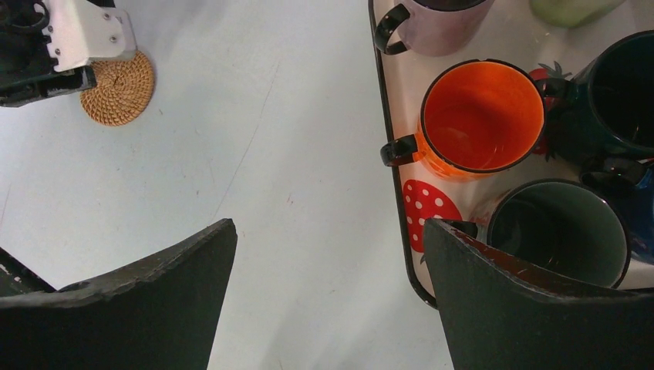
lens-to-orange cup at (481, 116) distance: 0.317 m
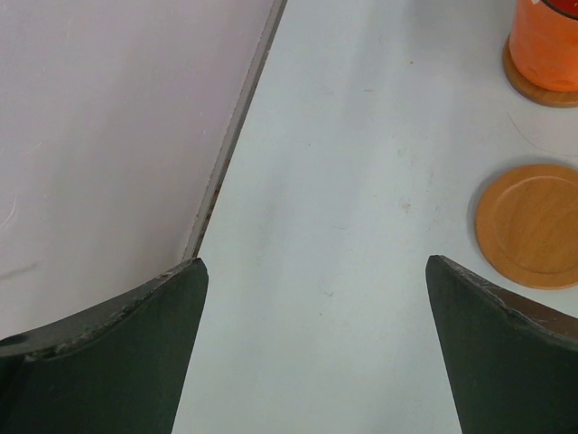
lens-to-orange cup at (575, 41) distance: 0.214 m
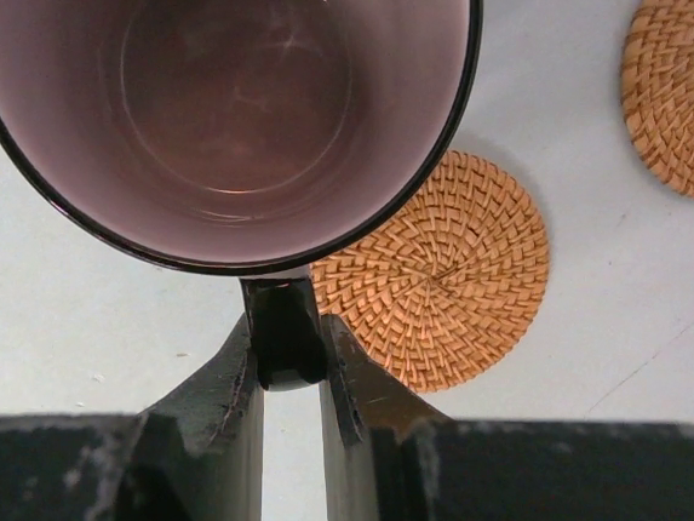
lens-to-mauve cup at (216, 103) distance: 0.158 m
